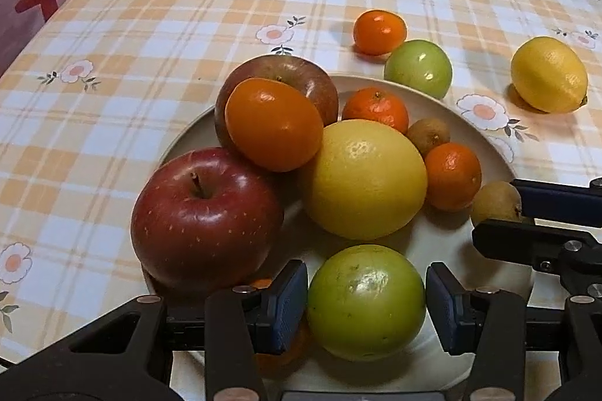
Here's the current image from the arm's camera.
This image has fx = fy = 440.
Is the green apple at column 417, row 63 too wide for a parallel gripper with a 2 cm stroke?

Yes.

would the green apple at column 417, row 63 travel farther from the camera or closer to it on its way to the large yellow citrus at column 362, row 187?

closer

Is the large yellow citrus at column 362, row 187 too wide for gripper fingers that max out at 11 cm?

No.

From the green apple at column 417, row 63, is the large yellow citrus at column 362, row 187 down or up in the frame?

down

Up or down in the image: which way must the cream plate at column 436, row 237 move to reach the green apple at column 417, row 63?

up

